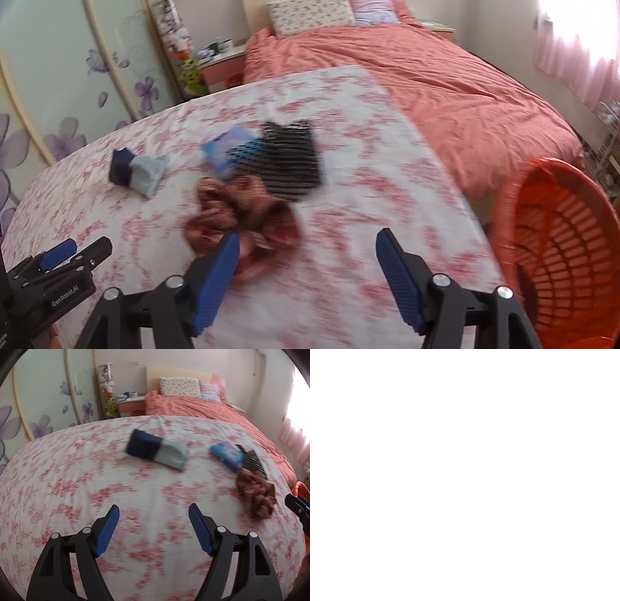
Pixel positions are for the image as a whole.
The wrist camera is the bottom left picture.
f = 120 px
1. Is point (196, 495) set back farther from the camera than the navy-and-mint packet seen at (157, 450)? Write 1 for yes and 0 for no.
0
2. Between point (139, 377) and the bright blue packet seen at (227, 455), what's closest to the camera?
The bright blue packet seen at (227, 455)
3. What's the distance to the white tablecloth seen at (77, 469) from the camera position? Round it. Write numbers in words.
Twenty centimetres
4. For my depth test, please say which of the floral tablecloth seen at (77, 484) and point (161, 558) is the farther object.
The floral tablecloth seen at (77, 484)
